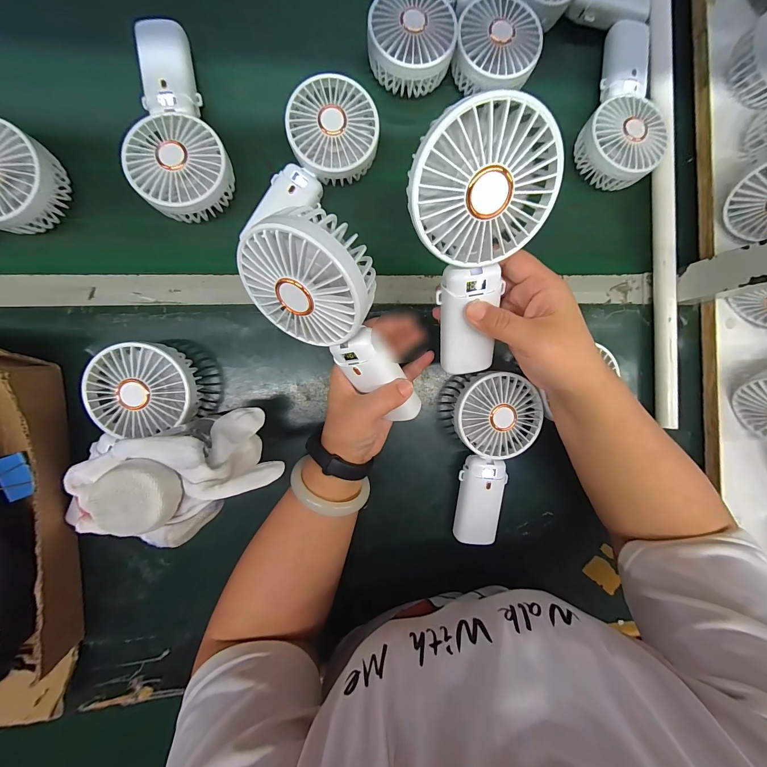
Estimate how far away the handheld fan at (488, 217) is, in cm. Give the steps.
Opposite edges: (545, 106), (442, 367)
Actual size ≈ 20.1 cm
Size in the image = sqrt((545 - 442)^2 + (367 - 106)^2) = 281 px
Focal length ≈ 320 px
Depth = focal length * actual size / size in the image = 320 * 20.1 / 281 = 22.9 cm
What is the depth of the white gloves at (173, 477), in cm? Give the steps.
Opposite edges: (68, 506), (284, 463)
Actual size ≈ 15.3 cm
Size in the image = sqrt((284 - 68)^2 + (506 - 463)^2) = 220 px
Depth = focal length * actual size / size in the image = 320 * 15.3 / 220 = 22.3 cm
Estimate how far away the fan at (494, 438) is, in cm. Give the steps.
Opposite edges: (472, 374), (492, 544)
Actual size ≈ 18.1 cm
Size in the image = sqrt((492 - 472)^2 + (544 - 374)^2) = 171 px
Depth = focal length * actual size / size in the image = 320 * 18.1 / 171 = 33.9 cm
